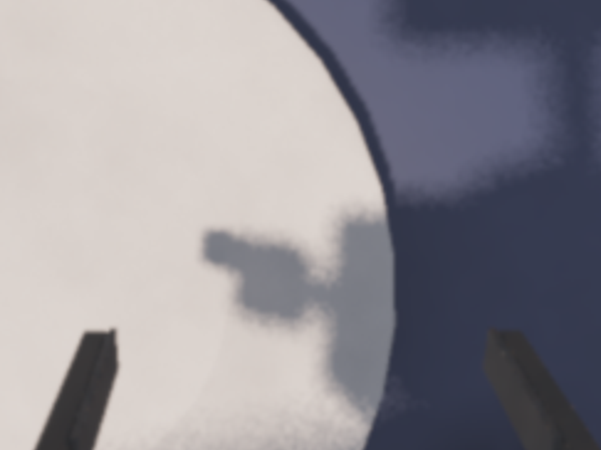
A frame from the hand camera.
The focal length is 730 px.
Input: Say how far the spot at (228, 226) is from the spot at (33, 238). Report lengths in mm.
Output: roughly 56 mm
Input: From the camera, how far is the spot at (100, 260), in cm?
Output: Estimated at 20.2 cm.
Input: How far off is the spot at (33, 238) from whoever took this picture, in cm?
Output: 20.2 cm or so.
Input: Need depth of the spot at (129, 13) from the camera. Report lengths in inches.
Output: 7.4 in, roughly.
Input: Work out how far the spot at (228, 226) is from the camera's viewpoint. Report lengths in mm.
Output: The camera is 201 mm from the spot at (228, 226).
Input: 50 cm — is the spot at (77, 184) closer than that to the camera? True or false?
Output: True
